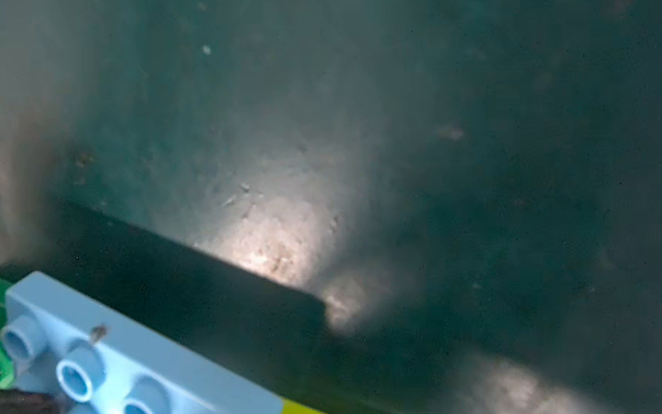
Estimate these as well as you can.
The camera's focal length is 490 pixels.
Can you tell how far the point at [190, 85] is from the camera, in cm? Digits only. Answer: 9.9
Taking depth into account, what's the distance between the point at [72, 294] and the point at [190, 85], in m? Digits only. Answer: 0.052
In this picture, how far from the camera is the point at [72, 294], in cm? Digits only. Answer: 10.1
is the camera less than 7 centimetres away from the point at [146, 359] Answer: no
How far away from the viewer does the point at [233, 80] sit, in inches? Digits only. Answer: 3.8
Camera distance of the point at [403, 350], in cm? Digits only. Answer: 10.6
